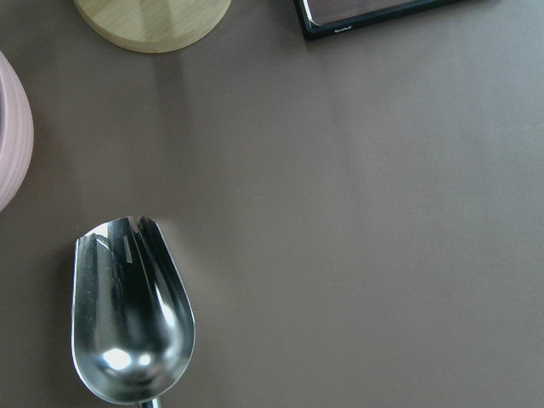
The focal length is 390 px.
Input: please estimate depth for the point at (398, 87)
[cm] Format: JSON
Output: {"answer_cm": 35.4}
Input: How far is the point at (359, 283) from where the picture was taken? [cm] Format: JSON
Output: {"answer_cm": 34.7}
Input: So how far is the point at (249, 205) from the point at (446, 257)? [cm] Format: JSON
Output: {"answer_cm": 18.1}
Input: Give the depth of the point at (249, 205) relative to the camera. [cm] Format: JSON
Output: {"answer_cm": 34.7}
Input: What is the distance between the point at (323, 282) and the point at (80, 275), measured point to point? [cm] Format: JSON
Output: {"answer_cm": 20.2}
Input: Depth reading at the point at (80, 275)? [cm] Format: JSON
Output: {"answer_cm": 31.8}
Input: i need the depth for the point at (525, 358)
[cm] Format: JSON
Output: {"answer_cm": 34.8}
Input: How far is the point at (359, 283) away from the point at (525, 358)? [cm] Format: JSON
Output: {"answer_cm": 16.4}
